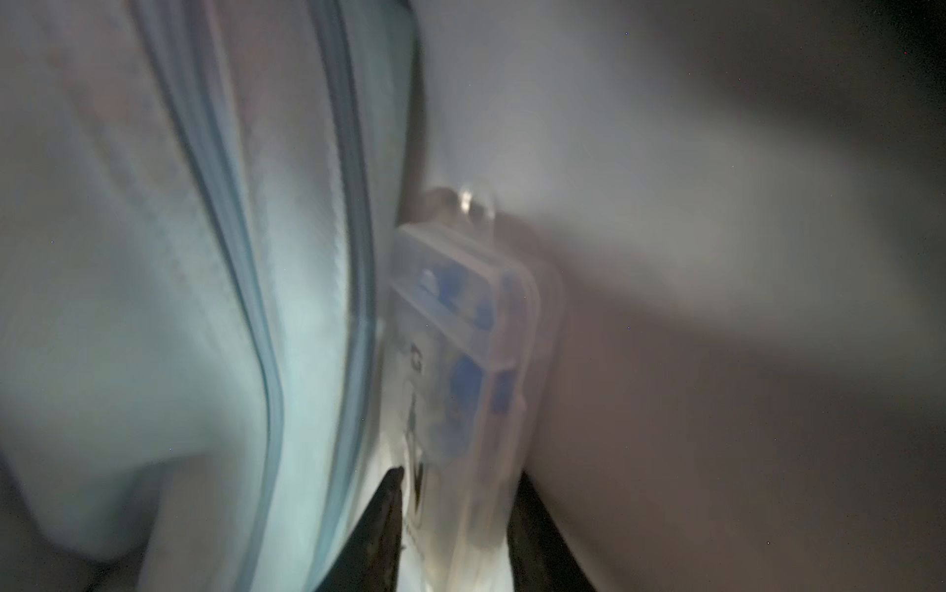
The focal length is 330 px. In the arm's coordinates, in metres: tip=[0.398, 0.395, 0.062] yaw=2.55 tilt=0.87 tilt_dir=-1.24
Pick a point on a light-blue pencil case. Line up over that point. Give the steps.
Light-blue pencil case: pixel (178, 308)
Where the gripper would land: (464, 485)
Offset right in the picture: about -0.038 m
Offset up in the picture: about 0.047 m
Picture right, in the arm's axes = (cos(yaw), sin(yaw)) = (cos(2.55), sin(2.55)) = (-0.830, 0.558)
Picture up, in the arm's axes = (-sin(yaw), cos(yaw)) = (-0.558, -0.830)
Move = offset right * picture right + offset up * picture up = -0.038 * (-0.830, 0.558) + 0.047 * (-0.558, -0.830) = (0.005, -0.060) m
Goal = tip + move = (0.398, 0.395) + (0.005, -0.060) = (0.403, 0.335) m
Length of the move = sqrt(0.005^2 + (-0.060)^2) = 0.060 m
Already lined up (within 0.02 m)? 0.060 >= 0.02, so no
